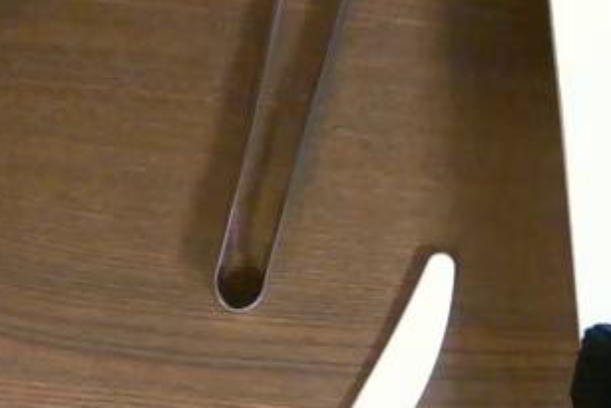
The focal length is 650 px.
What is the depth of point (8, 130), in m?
0.298
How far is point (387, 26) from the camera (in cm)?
31.8
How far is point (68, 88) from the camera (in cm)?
30.4
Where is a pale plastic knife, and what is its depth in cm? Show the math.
Pixel: (389, 395)
Endpoints: (372, 371), (419, 398)
Size in pixels = √((419 - 372)² + (398 - 371)²) = 54 px
Real size ≈ 2.2 cm
Depth = focal length × real size / size in pixels = 650 × 2.2 / 54 = 26.5 cm
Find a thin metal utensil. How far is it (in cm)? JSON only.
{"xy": [239, 271], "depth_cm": 28.5}
